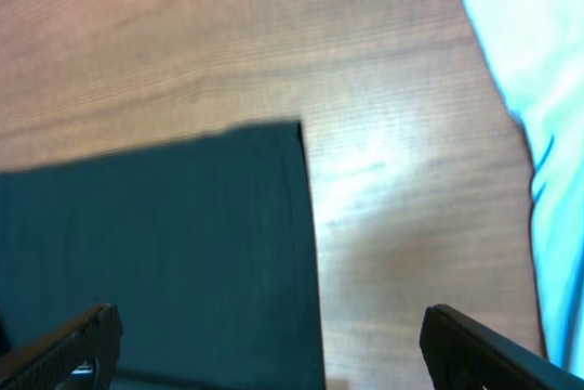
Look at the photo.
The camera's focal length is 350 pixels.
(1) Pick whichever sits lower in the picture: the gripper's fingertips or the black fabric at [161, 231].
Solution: In the picture, the gripper's fingertips appear lower than the black fabric at [161, 231].
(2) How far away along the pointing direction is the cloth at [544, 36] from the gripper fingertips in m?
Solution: Approximately 0.187 m.
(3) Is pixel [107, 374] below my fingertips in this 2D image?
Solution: Yes.
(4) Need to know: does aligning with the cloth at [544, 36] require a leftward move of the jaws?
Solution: No
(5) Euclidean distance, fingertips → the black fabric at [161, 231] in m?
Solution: Around 0.260 m to the black fabric at [161, 231].
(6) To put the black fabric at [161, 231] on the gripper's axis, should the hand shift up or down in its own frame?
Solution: The gripper should go down.
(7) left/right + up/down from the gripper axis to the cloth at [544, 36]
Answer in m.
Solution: You'd move 0.184 m to the right and 0.070 m up.
